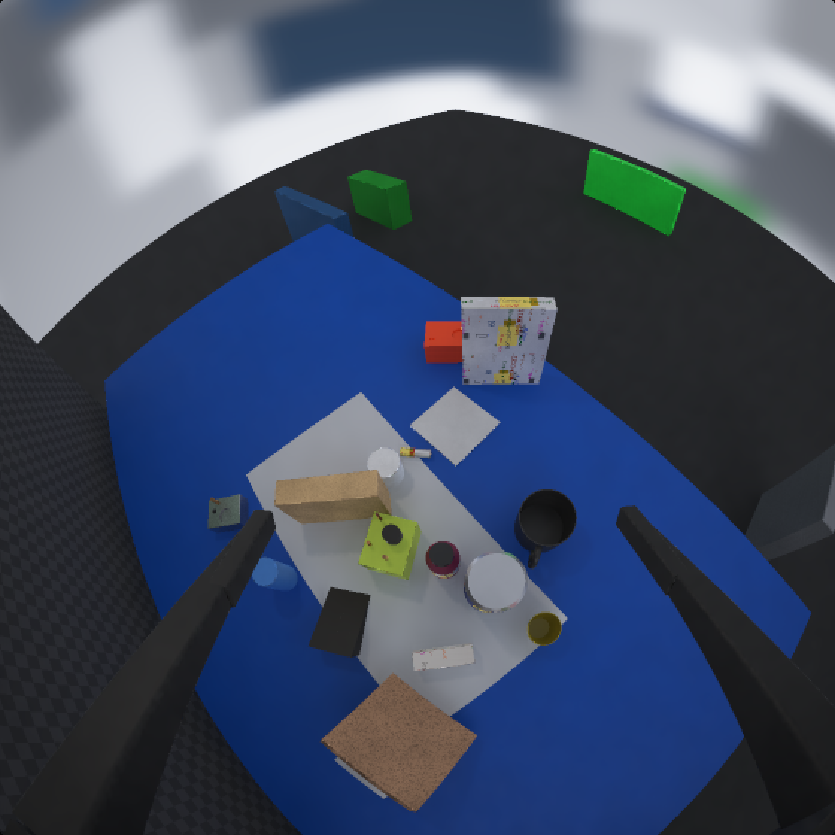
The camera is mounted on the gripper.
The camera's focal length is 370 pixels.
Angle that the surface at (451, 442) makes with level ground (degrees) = 0
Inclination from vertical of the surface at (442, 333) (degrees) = 90
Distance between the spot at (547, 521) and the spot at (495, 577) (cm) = 16.8
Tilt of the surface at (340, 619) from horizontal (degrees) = 25
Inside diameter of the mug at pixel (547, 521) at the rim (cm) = 7.7
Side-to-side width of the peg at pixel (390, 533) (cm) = 2.4
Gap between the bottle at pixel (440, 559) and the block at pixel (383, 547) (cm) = 2.3
